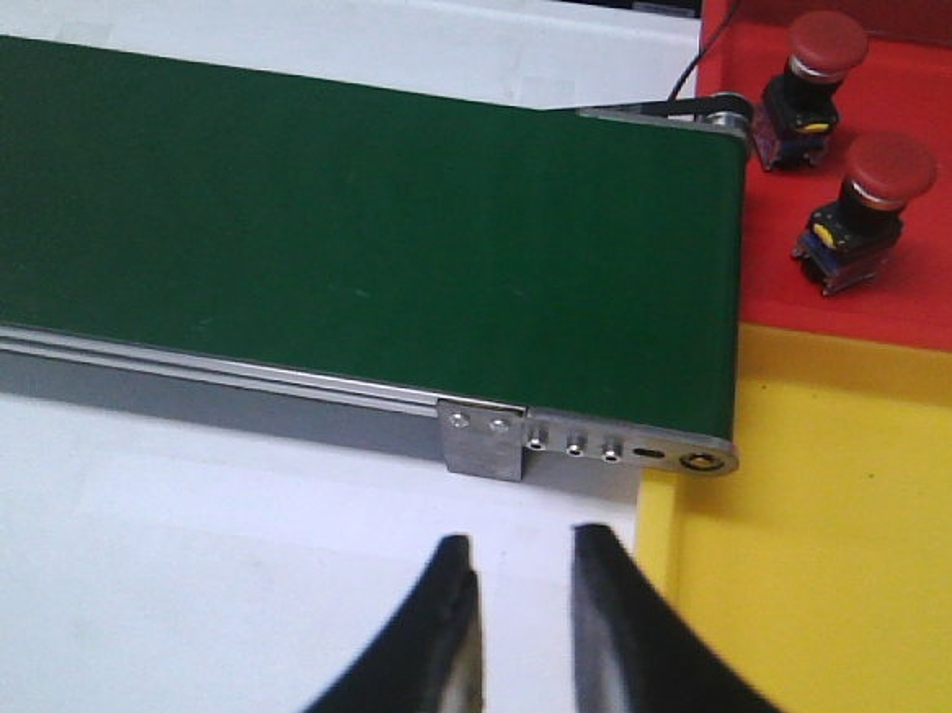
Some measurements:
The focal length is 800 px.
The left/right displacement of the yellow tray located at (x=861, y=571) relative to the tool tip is 5.5 inches to the right.
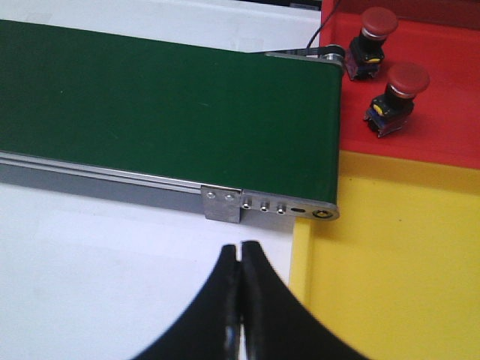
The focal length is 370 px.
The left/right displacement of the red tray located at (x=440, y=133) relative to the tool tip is 8.6 inches to the right.
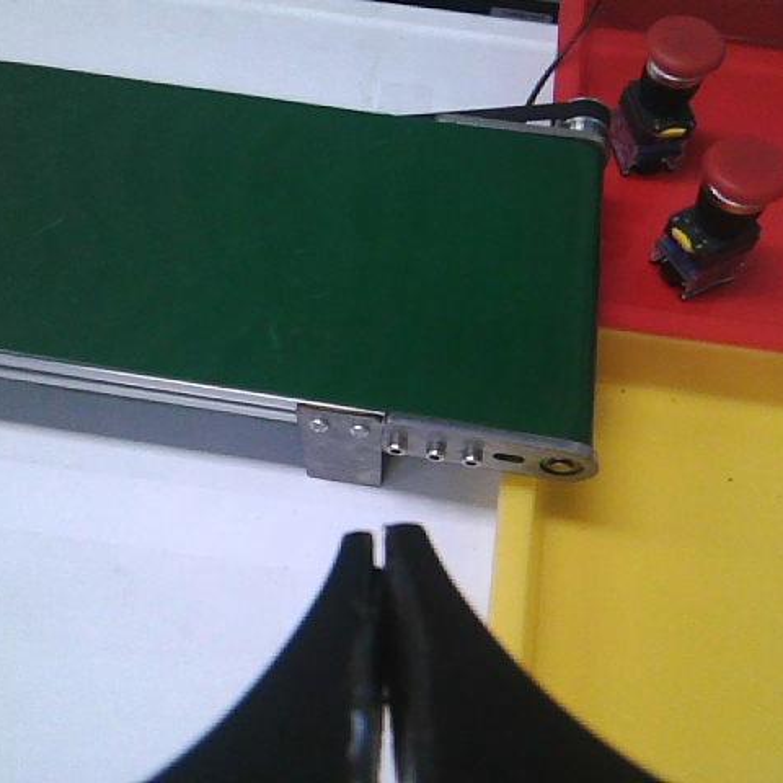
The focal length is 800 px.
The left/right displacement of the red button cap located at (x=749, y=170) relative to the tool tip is 6.1 inches to the right.
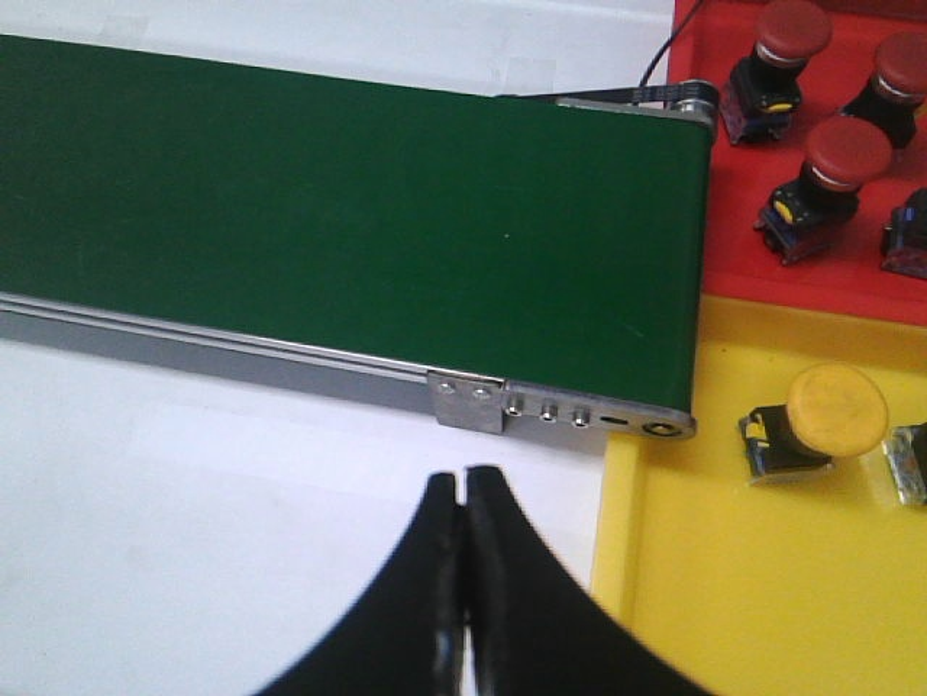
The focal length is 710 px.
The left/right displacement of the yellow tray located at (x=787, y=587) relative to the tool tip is 5.7 inches to the right.
